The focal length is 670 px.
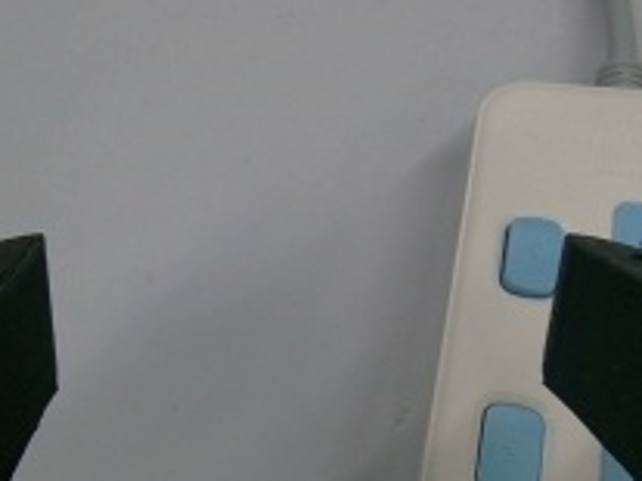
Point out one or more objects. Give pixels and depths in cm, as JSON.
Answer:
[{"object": "strip", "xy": [556, 206], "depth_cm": 15.6}]

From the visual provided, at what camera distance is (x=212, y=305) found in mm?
184

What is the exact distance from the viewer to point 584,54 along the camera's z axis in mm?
215

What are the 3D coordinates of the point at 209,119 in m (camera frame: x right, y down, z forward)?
(-0.037, -0.039, 0.216)

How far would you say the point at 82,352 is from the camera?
0.179m

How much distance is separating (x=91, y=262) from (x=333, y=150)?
0.080 meters

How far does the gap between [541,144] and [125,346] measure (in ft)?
0.387

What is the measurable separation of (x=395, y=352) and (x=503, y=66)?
100 mm

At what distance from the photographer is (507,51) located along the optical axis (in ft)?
0.716

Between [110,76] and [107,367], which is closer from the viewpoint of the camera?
[107,367]

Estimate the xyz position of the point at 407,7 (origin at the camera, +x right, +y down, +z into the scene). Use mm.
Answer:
(28, -78, 232)

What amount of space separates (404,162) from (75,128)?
0.358 feet

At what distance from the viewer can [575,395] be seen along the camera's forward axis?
0.315 feet

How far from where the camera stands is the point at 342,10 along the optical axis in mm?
234

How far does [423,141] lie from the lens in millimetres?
204

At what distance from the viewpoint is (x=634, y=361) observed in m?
0.087

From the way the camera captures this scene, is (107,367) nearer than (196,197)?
Yes

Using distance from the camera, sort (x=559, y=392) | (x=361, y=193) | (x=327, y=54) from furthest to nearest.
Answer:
(x=327, y=54) → (x=361, y=193) → (x=559, y=392)
